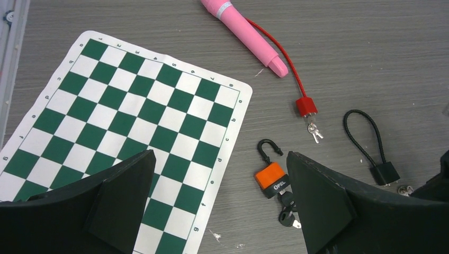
> Where's the orange padlock at pixel (271, 177) relative to the claw, left or right?
right
> Along the approach direction, how far must the gripper still advance to reach the orange padlock at pixel (271, 177)? Answer in m.
0.086
